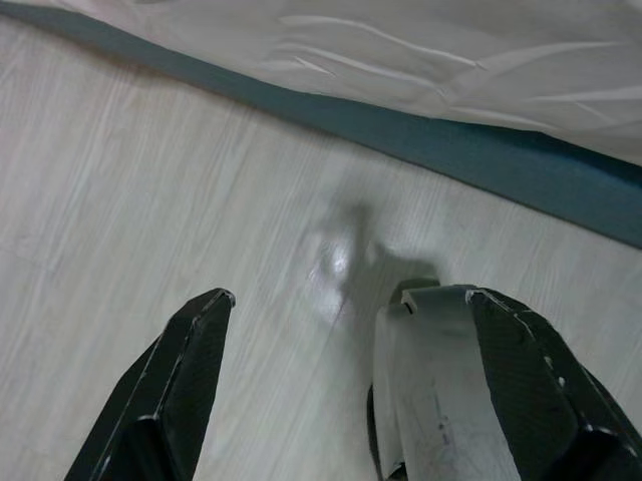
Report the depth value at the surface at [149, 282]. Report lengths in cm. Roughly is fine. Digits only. 53
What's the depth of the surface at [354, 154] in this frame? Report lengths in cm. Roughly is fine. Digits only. 51
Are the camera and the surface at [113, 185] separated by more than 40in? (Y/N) N
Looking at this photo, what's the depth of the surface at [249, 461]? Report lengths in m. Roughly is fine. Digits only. 0.51
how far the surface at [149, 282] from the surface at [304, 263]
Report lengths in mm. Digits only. 201
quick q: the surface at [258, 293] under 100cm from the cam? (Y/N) Y
